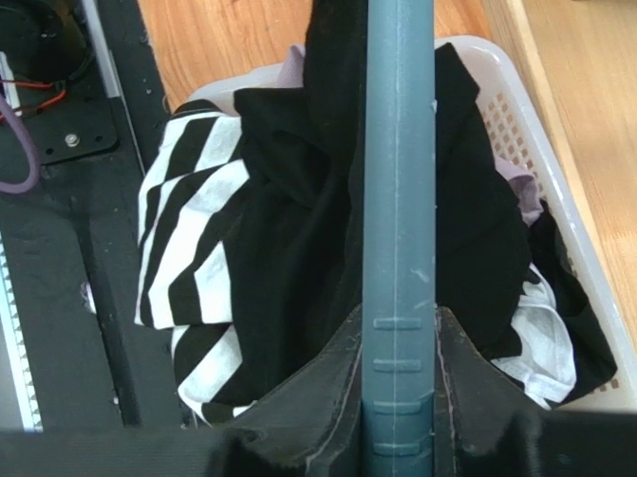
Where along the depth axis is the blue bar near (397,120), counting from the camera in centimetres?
~10.6 centimetres

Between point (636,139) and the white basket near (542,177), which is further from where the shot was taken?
Point (636,139)

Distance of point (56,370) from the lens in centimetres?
~49.4 centimetres

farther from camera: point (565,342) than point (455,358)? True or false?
True

